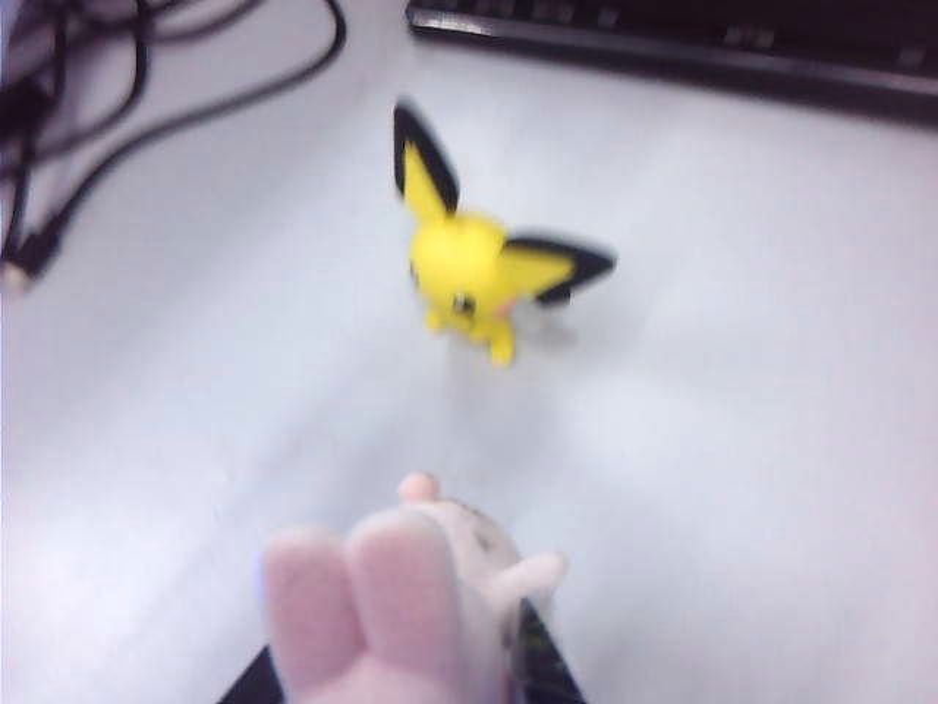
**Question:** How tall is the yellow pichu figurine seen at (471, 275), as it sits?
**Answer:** About 6.8 centimeters.

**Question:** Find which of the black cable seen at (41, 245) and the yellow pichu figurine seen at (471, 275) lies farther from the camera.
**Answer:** The black cable.

